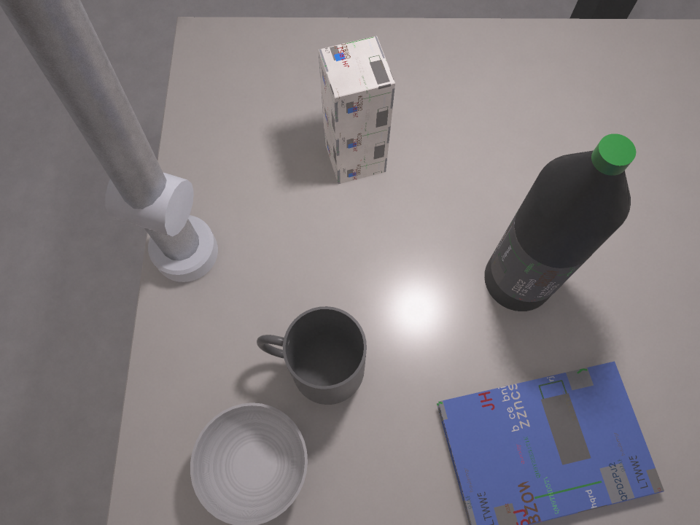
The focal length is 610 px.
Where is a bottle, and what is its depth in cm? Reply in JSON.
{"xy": [561, 224], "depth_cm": 55.0}
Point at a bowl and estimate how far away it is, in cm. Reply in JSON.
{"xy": [249, 464], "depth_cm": 69.8}
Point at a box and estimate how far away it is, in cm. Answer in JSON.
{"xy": [356, 107], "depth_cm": 68.0}
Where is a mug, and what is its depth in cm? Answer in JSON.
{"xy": [322, 354], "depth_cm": 74.4}
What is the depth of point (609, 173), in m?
0.50
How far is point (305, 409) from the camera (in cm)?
72.4
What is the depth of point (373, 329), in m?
0.76
